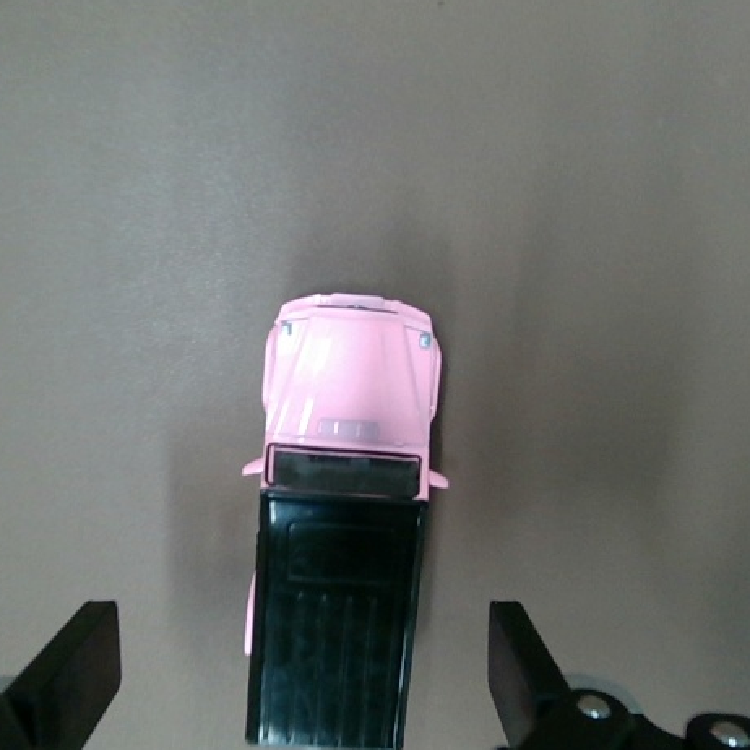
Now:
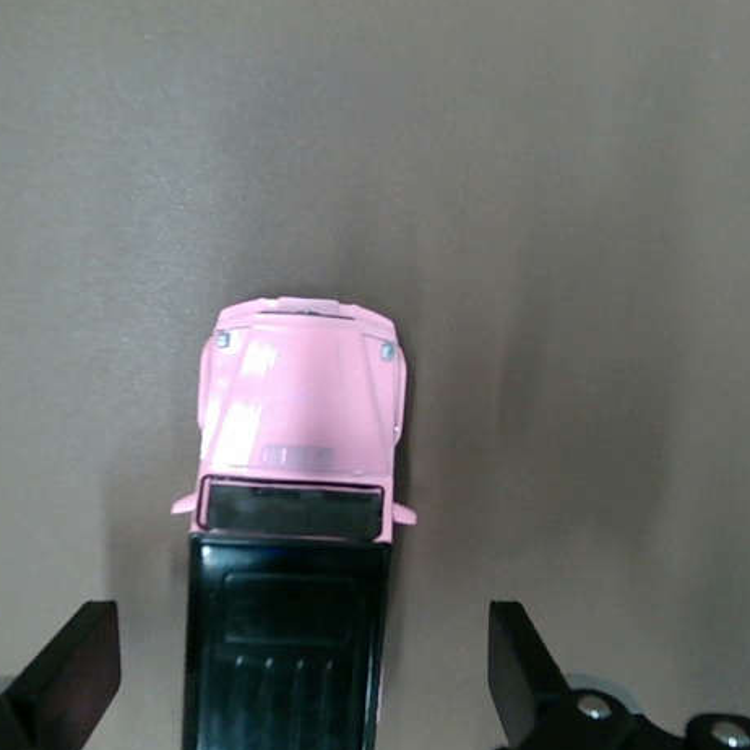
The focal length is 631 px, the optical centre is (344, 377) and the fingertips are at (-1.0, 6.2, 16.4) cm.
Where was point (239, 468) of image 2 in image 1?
[298, 438]
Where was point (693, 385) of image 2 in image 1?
[700, 374]
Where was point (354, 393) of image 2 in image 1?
[397, 376]
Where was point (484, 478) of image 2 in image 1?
[508, 452]
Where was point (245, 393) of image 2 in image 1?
[304, 375]
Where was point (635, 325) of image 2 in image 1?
[645, 320]
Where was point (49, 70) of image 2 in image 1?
[136, 98]
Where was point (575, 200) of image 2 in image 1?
[591, 208]
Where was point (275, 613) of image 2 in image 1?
[329, 556]
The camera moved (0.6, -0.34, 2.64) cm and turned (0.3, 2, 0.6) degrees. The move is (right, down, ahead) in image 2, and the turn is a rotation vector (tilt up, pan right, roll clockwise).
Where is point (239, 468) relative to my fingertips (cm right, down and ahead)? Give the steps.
In image 1: (298, 438)
Lens distortion: small
Without the rotation = (298, 438) rotated by (-0.3, -2, -0.6) degrees = (276, 442)
Shift in x = 276 - 239 = 37 px
Pixels from centre = 276 - 344 = -68 px
Depth = (focal length * move right - pixels from centre * move ahead) / shift = (631 * 0.6 - (-68) * 2.64) / 37 = (378.6 - (-179.52)) / 37 = 558.12 / 37 = 15.1 cm
Right of the camera = (x - centre x) * depth / focal length = (239 - 344) * 15.1 / 631 = -2.5 cm
Down from the camera = (y - centre y) * depth / focal length = (468 - 377) * 15.1 / 631 = 2.2 cm
From the fingertips = (right, down, depth) - fingertips = (-2.5, 2.2, 15.1) - (-1.0, 6.2, 16.4) = (-1.5, -4.0, -1.3) cm
Between the fingers? no
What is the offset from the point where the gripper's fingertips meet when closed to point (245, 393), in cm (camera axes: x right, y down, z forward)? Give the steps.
In image 1: (304, 375)
Lens distortion: small
Without the rotation = (304, 375) rotated by (-0.3, -2, -0.6) degrees = (282, 379)
Shift in x = 282 - 245 = 37 px
Pixels from centre = 282 - 344 = -62 px
Depth = (focal length * move right - pixels from centre * move ahead) / shift = (631 * 0.6 - (-62) * 2.64) / 37 = (378.6 - (-163.68)) / 37 = 542.28 / 37 = 14.7 cm
Right of the camera = (x - centre x) * depth / focal length = (245 - 344) * 14.7 / 631 = -2.3 cm
Down from the camera = (y - centre y) * depth / focal length = (393 - 377) * 14.7 / 631 = 0.4 cm
From the fingertips = (right, down, depth) - fingertips = (-2.3, 0.4, 14.7) - (-1.0, 6.2, 16.4) = (-1.3, -5.8, -1.7) cm
Between the fingers? no
